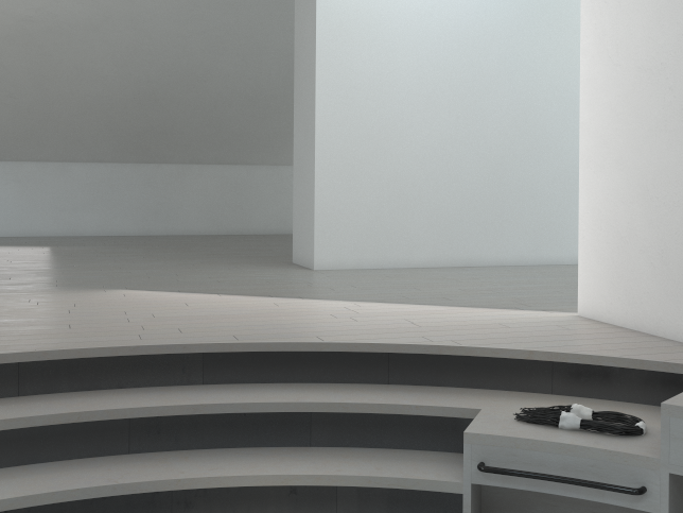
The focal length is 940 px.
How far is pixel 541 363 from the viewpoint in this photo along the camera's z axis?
3832 millimetres

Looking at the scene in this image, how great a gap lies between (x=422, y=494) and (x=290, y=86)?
834 cm

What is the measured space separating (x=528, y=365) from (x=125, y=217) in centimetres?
882

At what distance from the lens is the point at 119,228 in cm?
1189

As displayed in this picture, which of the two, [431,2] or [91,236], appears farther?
[91,236]

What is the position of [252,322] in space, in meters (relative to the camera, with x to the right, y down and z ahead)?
(-0.43, 0.31, 4.59)

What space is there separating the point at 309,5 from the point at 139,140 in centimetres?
470

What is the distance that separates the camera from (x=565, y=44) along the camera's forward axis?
7.85 meters

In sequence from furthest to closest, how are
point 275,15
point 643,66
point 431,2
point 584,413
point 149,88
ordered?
1. point 149,88
2. point 275,15
3. point 431,2
4. point 643,66
5. point 584,413

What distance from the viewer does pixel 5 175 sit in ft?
37.6

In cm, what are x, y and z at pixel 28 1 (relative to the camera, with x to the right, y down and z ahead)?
(-314, -255, 939)

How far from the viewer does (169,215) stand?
12.1m

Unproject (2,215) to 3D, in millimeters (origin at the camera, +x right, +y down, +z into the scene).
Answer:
(-4075, -506, 11492)

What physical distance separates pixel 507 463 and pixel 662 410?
56cm

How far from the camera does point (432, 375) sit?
3.97 metres

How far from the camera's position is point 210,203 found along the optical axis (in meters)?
12.2

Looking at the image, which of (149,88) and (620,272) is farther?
(149,88)

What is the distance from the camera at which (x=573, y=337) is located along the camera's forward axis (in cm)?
417

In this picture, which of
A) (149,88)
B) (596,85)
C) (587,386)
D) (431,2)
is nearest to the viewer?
(587,386)

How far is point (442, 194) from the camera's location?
25.0 feet

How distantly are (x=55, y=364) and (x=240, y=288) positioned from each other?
2294mm

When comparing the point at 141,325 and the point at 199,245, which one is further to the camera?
the point at 199,245

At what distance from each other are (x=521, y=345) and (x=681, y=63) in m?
1.41
